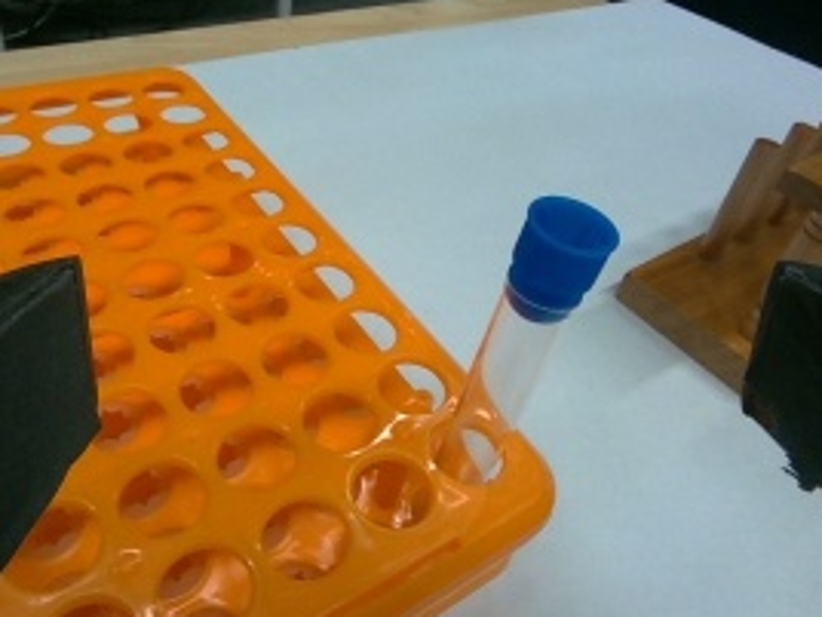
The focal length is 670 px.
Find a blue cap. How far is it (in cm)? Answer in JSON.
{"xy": [565, 244], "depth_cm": 11.3}
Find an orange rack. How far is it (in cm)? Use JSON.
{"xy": [259, 504], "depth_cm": 14.5}
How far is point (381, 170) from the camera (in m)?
0.344
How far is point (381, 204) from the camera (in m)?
0.322
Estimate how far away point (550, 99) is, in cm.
43.8
